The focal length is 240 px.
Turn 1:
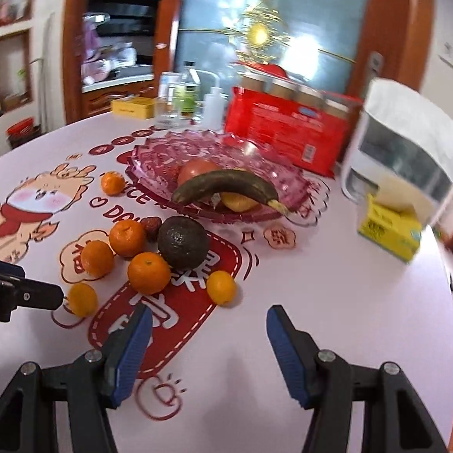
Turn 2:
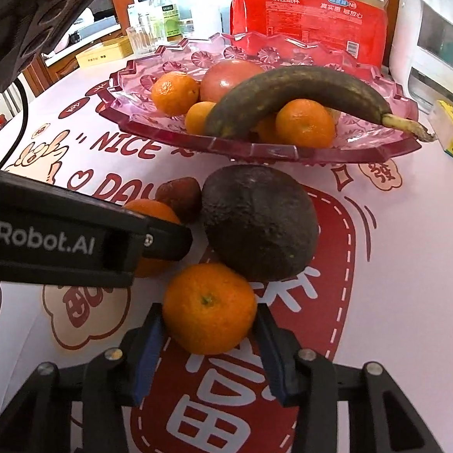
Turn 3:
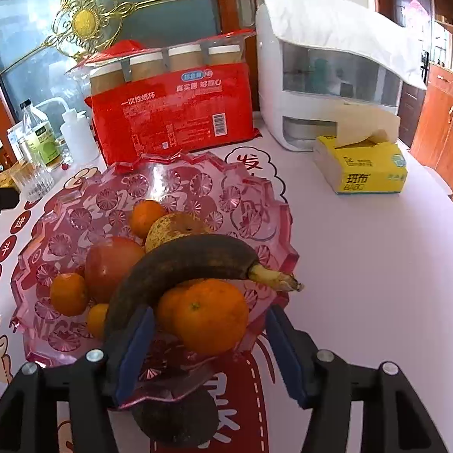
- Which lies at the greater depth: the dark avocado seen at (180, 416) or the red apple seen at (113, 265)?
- the red apple
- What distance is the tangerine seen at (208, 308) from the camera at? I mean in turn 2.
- approx. 3.9 inches
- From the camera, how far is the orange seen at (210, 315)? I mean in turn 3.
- approx. 4.9 inches
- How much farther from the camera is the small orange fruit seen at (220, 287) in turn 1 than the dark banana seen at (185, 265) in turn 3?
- 3.0 inches
